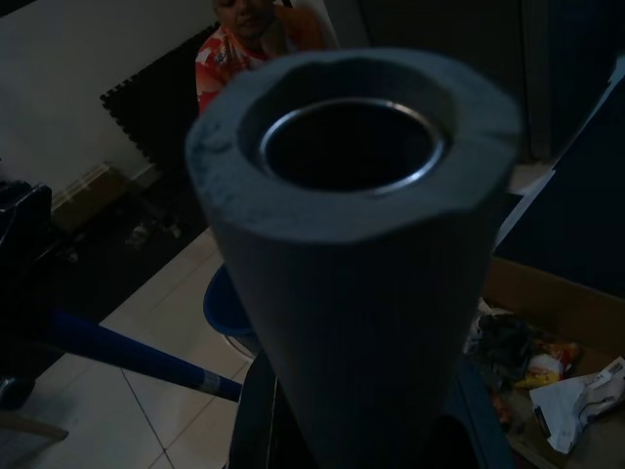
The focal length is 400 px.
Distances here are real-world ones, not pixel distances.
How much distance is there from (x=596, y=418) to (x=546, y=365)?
3.85 inches

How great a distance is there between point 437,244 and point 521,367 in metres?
0.798

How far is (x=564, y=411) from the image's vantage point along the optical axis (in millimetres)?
644

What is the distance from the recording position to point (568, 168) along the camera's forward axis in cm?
109.1

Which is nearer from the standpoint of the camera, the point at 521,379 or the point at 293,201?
the point at 293,201

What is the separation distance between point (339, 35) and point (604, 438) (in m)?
1.163

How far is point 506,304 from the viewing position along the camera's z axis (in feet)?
2.578

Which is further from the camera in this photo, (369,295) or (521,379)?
(521,379)

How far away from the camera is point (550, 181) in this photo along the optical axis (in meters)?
1.085

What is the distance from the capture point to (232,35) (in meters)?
1.155

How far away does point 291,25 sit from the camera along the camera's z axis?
120.2cm

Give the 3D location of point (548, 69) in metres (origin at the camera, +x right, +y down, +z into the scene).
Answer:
(0.573, -0.390, 0.957)

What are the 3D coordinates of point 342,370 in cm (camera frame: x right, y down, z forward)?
(0.4, 1.8, 4.9)

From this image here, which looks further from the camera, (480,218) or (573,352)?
(573,352)

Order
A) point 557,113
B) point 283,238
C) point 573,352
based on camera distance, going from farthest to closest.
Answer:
point 557,113 → point 573,352 → point 283,238

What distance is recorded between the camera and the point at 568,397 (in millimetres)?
652

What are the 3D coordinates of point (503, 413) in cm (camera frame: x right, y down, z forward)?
(33.6, 32.5, 69.4)

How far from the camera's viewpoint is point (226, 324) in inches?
36.64

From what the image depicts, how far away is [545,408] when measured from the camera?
65.7 centimetres

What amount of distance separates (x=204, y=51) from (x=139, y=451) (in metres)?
1.118

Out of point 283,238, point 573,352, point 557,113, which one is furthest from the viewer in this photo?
point 557,113
